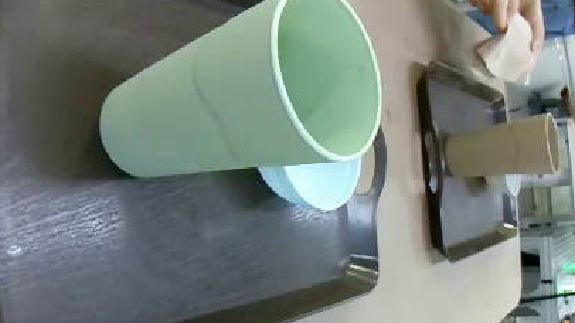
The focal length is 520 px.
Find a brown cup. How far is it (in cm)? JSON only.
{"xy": [524, 148], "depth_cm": 65.3}
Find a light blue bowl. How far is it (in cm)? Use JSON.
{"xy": [316, 184], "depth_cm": 39.7}
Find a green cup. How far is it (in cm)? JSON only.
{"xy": [278, 88], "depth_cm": 20.3}
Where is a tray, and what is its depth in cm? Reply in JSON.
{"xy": [111, 275], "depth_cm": 30.9}
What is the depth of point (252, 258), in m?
0.414
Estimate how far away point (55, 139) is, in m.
0.282
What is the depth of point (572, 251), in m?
2.492
